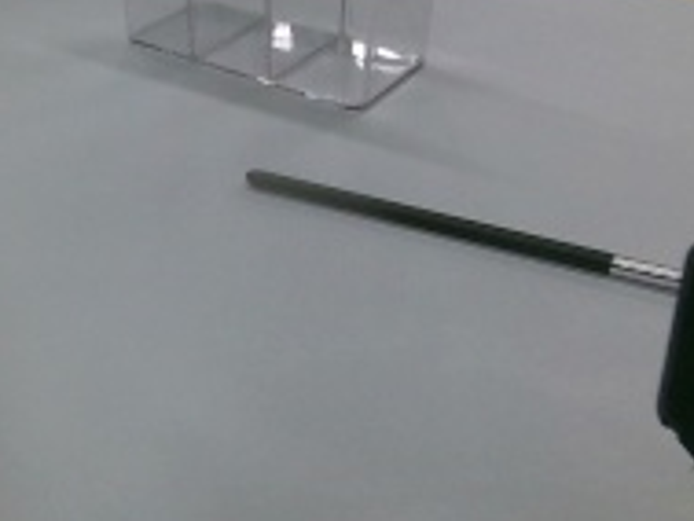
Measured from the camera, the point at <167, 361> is 20.5 centimetres away.
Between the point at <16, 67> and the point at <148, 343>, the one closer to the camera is the point at <148, 343>.
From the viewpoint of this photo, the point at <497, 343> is 21.8 centimetres away.
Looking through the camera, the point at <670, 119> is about 31.5 centimetres away.
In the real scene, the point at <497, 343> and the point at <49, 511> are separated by 11.9 centimetres, point to point.
